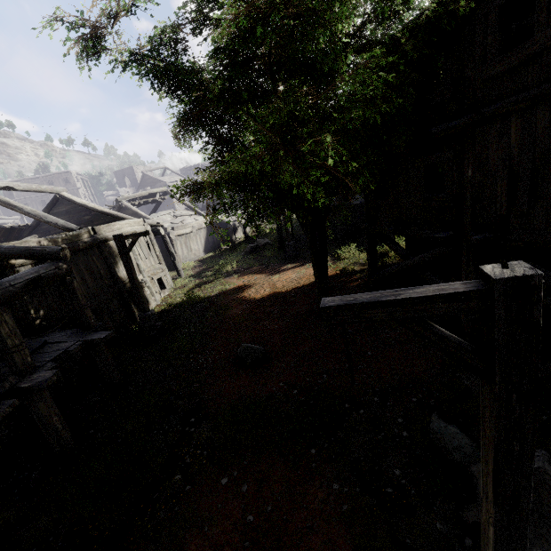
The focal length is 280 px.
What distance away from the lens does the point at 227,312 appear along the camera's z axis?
13.9 metres

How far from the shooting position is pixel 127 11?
6776mm

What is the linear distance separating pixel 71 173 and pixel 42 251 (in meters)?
50.3

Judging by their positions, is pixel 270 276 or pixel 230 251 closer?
pixel 270 276

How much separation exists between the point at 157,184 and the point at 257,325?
46298 millimetres

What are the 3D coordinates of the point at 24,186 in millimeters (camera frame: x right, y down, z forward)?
(-13439, -4779, 15413)

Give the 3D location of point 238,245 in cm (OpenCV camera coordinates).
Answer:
(-348, -281, 2691)

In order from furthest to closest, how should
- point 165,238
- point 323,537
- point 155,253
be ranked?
point 165,238
point 155,253
point 323,537

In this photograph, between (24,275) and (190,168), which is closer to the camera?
(24,275)

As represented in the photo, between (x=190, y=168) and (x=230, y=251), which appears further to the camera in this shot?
(x=190, y=168)

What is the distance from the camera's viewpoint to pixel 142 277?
16.3m

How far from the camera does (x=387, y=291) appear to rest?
7.77ft

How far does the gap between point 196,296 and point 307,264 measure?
706 centimetres

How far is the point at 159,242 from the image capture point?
78.6 feet

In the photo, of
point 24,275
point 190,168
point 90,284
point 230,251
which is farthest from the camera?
point 190,168

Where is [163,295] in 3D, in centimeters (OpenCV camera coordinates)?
(-702, 126, 1799)

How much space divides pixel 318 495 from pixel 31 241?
39.5ft

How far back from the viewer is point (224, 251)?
2641cm

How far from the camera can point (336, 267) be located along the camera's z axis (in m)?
16.5

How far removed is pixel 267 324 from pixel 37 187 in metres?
15.3

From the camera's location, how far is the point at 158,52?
777 cm

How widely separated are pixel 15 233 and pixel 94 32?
51.8ft

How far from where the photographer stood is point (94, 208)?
57.4 feet
